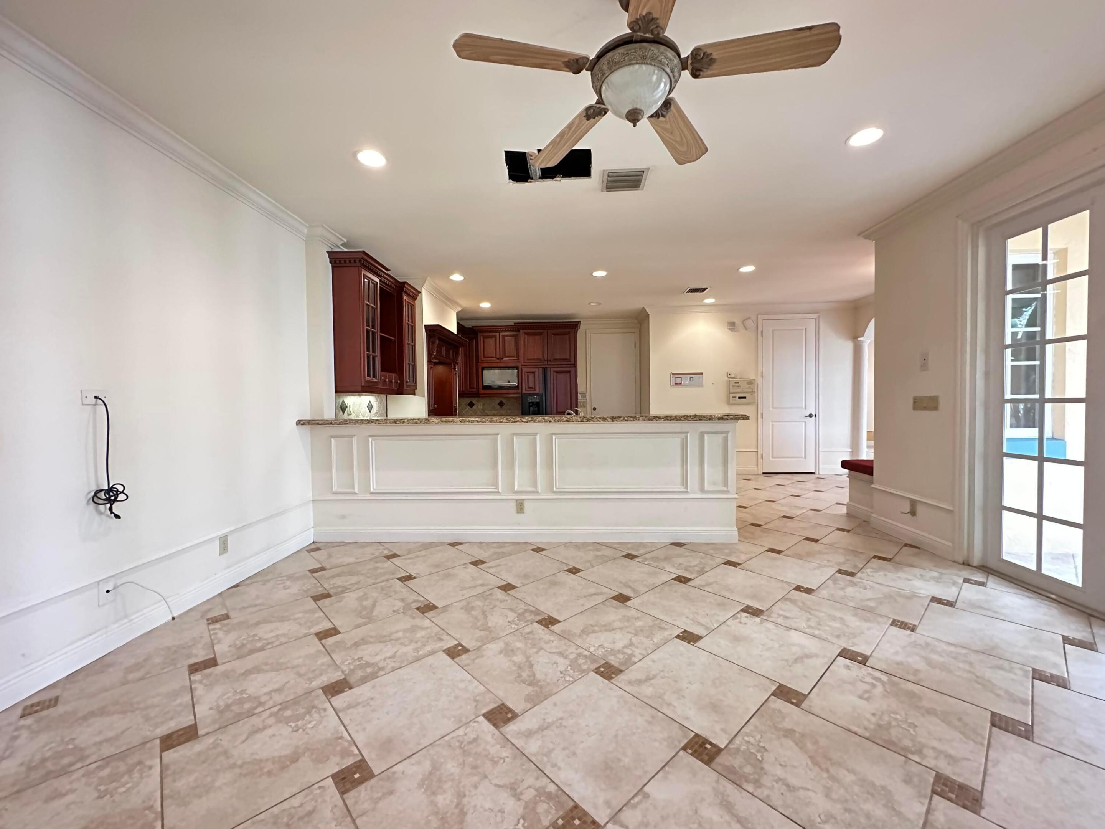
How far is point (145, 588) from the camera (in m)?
2.321
